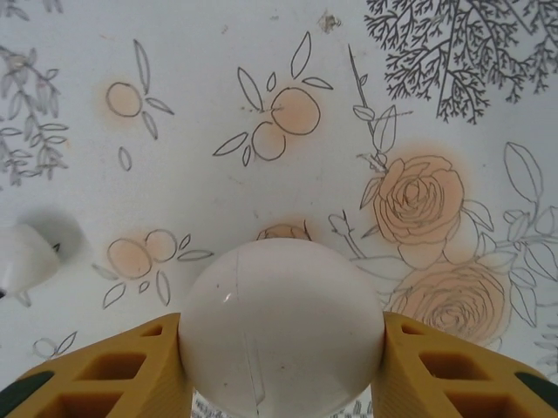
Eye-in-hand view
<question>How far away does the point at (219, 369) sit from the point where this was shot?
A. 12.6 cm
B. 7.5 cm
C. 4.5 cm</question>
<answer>B</answer>
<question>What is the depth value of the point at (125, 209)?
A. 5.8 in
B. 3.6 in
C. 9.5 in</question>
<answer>B</answer>
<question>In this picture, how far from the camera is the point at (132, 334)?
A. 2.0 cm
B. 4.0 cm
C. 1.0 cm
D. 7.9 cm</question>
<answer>D</answer>
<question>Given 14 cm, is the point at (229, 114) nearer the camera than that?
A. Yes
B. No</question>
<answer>A</answer>
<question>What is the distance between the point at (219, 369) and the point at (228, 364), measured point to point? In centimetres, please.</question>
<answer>0.3 cm</answer>
